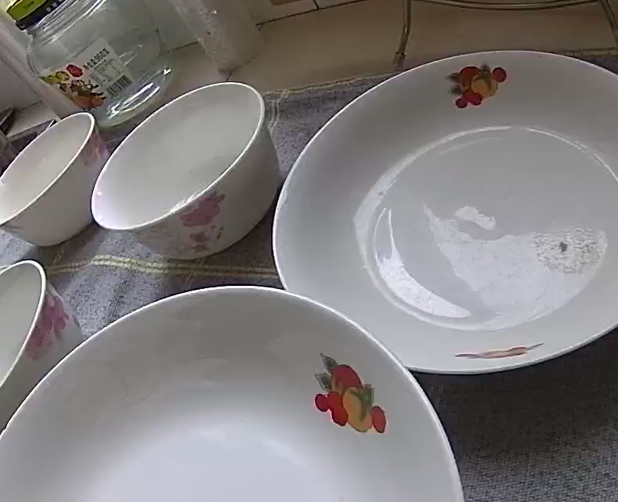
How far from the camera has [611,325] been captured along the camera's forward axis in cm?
16.2

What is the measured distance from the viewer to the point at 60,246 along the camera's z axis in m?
0.401

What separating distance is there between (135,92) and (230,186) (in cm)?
26.0

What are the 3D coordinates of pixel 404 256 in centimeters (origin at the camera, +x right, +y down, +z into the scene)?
(4.1, 0.2, 25.1)

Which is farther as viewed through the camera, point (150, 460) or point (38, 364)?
point (38, 364)

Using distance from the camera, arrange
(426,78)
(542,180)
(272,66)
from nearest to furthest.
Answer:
(542,180)
(426,78)
(272,66)

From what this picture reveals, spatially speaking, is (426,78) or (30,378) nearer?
(30,378)

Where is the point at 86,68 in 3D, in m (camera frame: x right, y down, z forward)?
(-0.178, -0.160, 0.445)

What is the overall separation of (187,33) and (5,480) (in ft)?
1.520

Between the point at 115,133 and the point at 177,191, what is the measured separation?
177mm

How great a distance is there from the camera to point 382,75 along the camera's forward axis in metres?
0.355

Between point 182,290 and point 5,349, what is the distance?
0.406 ft

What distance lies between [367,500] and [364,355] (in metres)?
0.037

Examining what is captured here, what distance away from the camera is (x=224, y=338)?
0.167 m

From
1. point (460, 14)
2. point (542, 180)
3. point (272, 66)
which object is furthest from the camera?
point (272, 66)

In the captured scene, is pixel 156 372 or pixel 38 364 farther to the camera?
pixel 38 364

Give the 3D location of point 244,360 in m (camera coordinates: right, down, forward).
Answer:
(-0.018, 0.031, 0.165)

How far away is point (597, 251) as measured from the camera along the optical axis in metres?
0.210

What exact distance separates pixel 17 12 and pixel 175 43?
0.160m

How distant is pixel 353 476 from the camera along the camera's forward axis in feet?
0.461

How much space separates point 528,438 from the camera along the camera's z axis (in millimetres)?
184

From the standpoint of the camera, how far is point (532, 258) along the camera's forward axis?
22.4 cm

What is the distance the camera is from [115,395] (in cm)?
17.7
